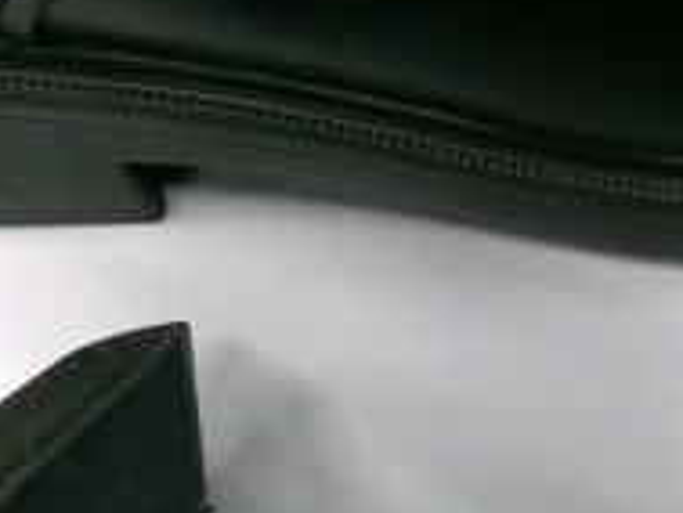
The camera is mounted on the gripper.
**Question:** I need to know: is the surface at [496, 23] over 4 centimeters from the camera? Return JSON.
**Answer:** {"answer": true}

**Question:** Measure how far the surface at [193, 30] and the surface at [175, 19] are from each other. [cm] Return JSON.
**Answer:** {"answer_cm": 0.2}

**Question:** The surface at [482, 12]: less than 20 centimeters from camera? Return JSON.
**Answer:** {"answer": true}

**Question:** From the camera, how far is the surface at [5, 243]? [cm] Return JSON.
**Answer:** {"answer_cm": 13.6}

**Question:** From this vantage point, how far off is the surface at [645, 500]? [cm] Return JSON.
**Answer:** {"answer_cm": 10.1}

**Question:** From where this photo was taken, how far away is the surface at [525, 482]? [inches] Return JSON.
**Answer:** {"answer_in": 4.1}

